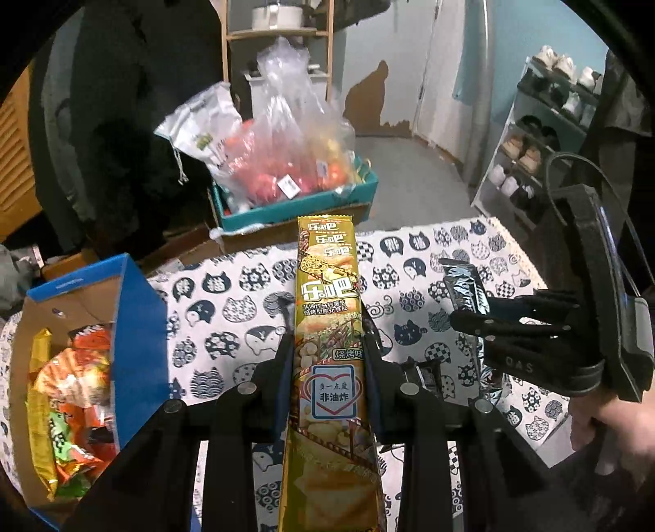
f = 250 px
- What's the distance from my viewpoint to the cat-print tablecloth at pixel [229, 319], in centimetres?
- ~28.3 centimeters.
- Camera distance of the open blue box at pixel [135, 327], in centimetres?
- ~18.8 centimeters.
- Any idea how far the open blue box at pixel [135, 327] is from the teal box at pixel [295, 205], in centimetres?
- ~35.8 centimeters.
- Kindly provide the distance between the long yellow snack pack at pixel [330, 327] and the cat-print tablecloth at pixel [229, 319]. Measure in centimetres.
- ~20.4 centimeters.
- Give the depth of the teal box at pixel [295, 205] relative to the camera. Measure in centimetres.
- ~46.7 centimeters.
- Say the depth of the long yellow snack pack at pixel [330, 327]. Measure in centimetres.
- ~11.9 centimeters.
